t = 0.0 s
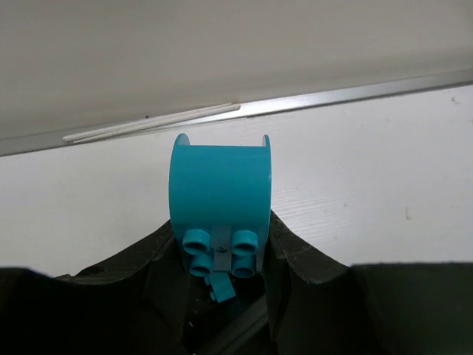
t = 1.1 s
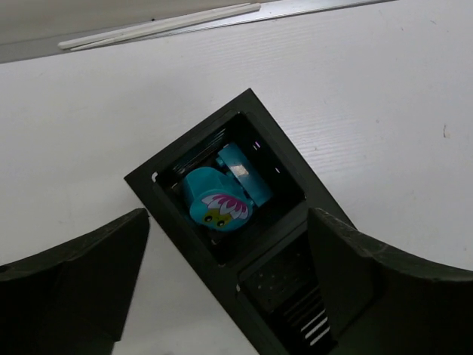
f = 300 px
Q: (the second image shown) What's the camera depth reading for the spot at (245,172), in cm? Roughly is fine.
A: The camera is separated from the spot at (245,172) by 27 cm.
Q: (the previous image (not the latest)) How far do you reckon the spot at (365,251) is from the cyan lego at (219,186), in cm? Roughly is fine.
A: The 3D distance between the spot at (365,251) and the cyan lego at (219,186) comes to 34 cm.
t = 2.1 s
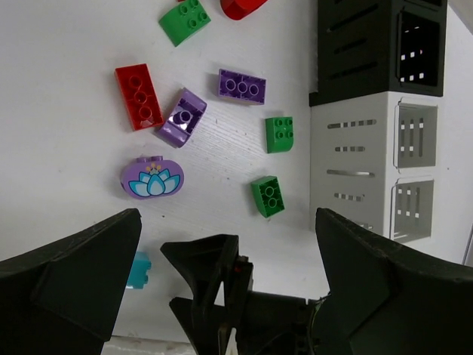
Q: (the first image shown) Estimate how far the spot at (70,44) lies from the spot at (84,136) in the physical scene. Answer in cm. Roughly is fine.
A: The distance separating the spot at (84,136) and the spot at (70,44) is roughly 13 cm.
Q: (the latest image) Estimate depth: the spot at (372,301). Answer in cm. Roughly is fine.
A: The image puts the spot at (372,301) at a depth of 9 cm.
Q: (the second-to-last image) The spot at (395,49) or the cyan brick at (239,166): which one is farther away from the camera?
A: Out of the spot at (395,49) and the cyan brick at (239,166), the one further from the camera is the spot at (395,49).
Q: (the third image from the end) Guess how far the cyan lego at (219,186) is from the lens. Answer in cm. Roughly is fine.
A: The distance between the lens and the cyan lego at (219,186) is 10 cm.
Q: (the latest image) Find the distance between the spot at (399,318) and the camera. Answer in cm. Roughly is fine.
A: Looking through the camera, the spot at (399,318) is about 7 cm away.
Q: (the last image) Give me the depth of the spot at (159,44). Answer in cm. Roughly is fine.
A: The distance between the lens and the spot at (159,44) is 33 cm.
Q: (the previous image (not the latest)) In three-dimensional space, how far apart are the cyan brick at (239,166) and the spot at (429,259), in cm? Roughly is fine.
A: Going straight from the cyan brick at (239,166) to the spot at (429,259) covers 27 cm.
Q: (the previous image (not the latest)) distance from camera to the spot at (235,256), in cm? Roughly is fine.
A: The camera sees the spot at (235,256) at a depth of 19 cm.
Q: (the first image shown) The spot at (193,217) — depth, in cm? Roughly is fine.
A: The image puts the spot at (193,217) at a depth of 10 cm.
